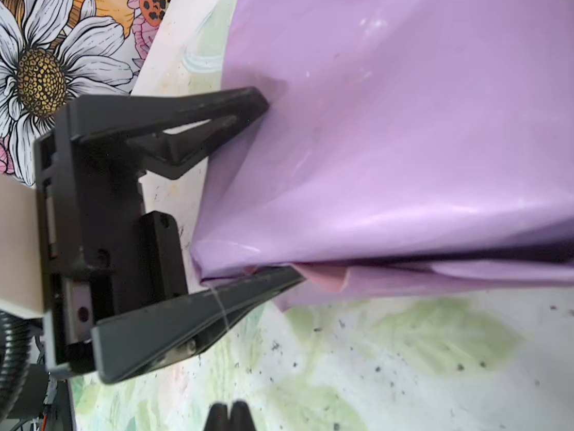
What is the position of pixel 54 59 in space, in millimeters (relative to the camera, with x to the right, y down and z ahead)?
(-399, -250, 539)

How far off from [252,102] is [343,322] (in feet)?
0.364

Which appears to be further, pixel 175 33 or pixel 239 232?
pixel 175 33

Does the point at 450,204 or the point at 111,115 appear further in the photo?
the point at 111,115

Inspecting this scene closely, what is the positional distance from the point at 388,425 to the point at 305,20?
160 mm

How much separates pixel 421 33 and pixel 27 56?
65.6cm

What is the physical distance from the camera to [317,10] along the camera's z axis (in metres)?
0.137

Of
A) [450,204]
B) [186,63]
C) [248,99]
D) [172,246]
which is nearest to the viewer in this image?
[450,204]

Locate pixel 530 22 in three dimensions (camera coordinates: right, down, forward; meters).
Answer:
(0.049, -0.037, 0.082)

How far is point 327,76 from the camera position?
12.3 cm

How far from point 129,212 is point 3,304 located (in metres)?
0.066

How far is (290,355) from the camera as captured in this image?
0.197 meters

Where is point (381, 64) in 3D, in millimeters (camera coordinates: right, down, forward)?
(25, -40, 105)

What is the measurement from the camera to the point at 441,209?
3.21 inches

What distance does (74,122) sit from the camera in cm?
13.2

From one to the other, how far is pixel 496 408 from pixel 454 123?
0.341 ft

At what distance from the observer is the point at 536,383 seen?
0.131 metres

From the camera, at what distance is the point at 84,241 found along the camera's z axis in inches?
4.83

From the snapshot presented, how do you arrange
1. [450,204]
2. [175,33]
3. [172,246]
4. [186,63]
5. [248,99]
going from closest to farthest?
[450,204], [248,99], [172,246], [186,63], [175,33]

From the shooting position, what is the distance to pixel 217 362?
232 millimetres

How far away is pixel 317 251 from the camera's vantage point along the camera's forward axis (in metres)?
0.104
